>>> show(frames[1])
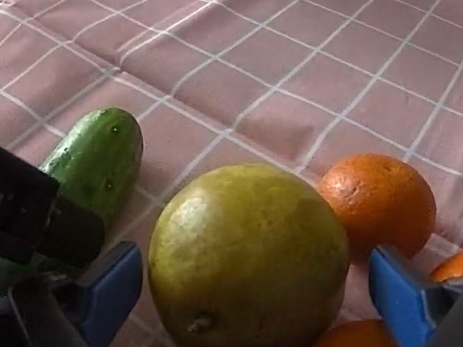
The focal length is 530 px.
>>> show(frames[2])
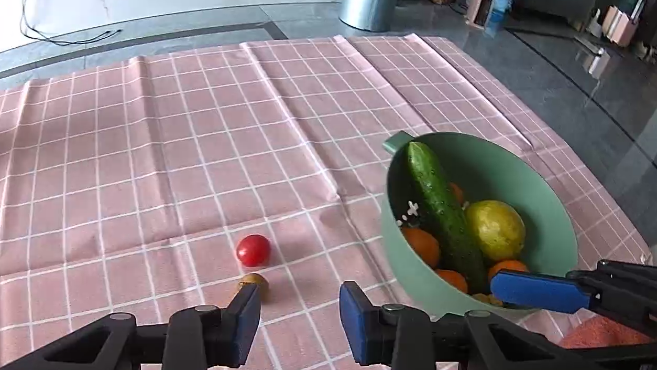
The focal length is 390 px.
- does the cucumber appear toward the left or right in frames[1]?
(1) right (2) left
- (2)
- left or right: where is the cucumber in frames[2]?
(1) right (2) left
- (1)
